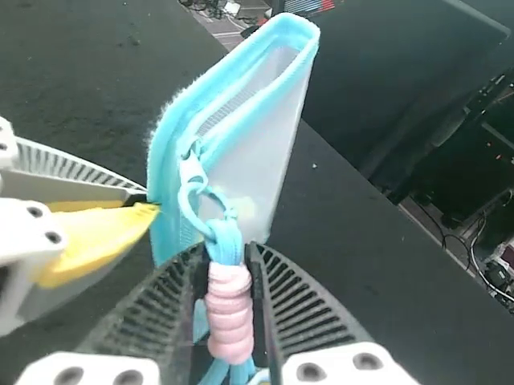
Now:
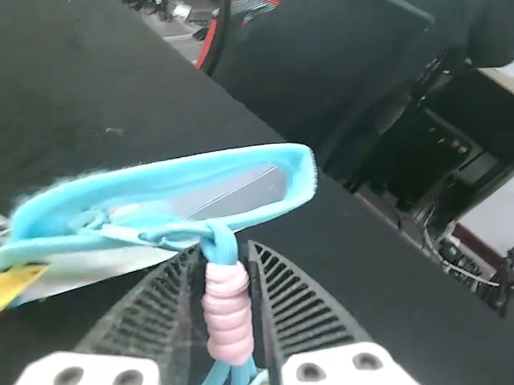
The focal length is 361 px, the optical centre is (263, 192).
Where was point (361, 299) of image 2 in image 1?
[416, 334]
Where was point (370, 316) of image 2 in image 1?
[424, 354]
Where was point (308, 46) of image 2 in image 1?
[368, 53]
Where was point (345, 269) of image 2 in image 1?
[399, 299]
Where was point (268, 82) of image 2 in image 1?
[322, 87]
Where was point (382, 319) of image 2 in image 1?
[437, 358]
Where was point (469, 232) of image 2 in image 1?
out of view
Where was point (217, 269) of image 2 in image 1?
moved
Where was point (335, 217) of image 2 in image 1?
[390, 241]
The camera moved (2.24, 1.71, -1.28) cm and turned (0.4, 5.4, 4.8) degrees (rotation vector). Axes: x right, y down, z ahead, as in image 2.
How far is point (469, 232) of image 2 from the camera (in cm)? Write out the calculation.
Same point in image 1: out of view, so can't triangulate
Depth by eye ≈ 158.7 cm
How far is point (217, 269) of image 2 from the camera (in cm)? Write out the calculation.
Same point in image 1: it moved, so can't triangulate
Depth by eye ≈ 12.4 cm
